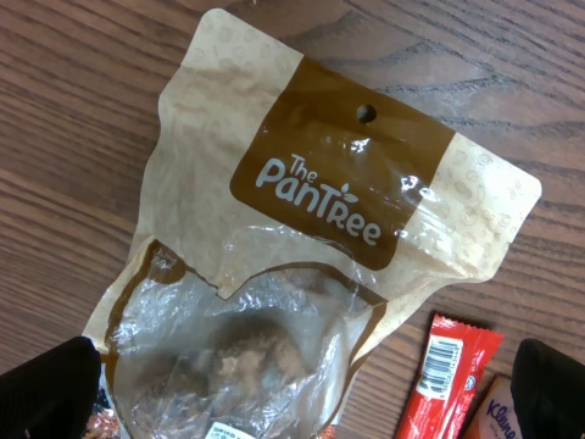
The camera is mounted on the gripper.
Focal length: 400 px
Need depth of the spot at x=230, y=339 from the camera. 181 mm
how far between the spot at x=201, y=23 and the spot at x=9, y=126 101 mm
Say how far the spot at x=294, y=164 is from the spot at x=230, y=339. 86 mm
Length of the straight line joining the spot at x=92, y=353 and the spot at x=575, y=99? 193 mm
